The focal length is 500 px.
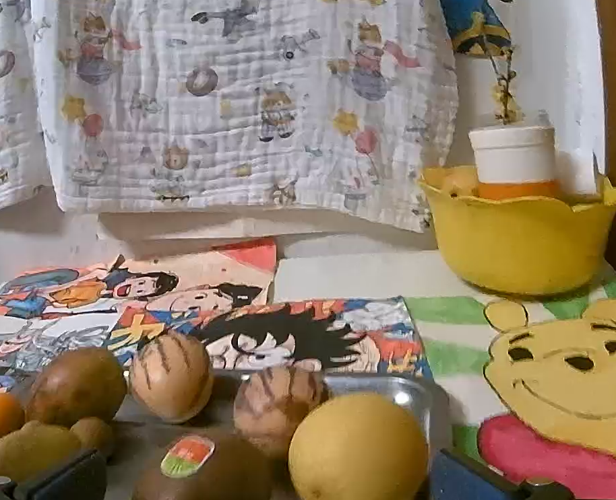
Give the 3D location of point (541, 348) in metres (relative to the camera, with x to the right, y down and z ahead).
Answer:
(0.178, 0.068, 0.349)

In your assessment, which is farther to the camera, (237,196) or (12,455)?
(237,196)

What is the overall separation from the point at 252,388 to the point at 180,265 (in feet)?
1.253

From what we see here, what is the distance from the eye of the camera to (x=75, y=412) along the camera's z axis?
0.262 m

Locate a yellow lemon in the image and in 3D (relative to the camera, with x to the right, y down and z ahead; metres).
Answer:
[357, 457], at (0.020, 0.077, 0.178)

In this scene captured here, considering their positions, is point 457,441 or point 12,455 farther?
point 457,441

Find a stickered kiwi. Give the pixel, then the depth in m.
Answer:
[200, 496], 0.164 m

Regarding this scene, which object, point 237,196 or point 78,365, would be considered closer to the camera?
point 78,365

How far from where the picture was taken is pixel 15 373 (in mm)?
360

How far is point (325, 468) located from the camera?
178 mm

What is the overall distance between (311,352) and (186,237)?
0.907 feet

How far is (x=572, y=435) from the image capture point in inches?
9.72

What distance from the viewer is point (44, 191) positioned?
59.7 centimetres

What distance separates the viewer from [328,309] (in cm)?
43.9

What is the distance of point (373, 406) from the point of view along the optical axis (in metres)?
0.195

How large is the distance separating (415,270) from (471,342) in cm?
17.4

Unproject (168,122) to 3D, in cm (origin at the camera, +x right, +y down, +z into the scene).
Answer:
(-15.3, -14.8, 54.2)

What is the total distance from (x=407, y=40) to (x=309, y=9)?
0.108 m

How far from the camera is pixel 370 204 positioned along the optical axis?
554 mm
